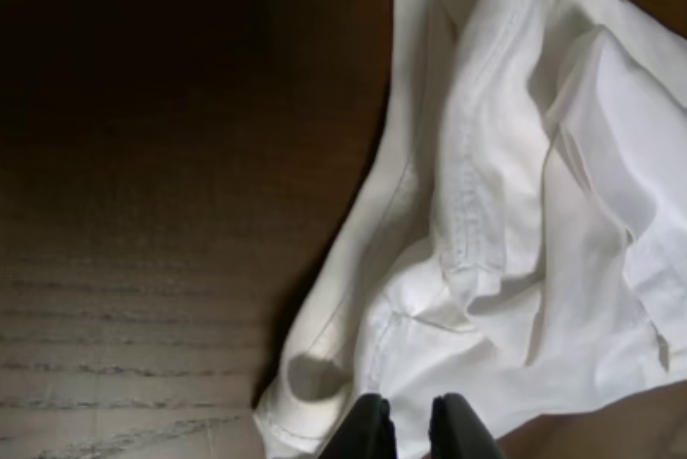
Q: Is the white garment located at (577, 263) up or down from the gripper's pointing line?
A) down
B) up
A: A
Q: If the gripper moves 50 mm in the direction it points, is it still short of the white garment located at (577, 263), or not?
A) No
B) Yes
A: B
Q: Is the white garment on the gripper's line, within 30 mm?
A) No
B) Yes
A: A
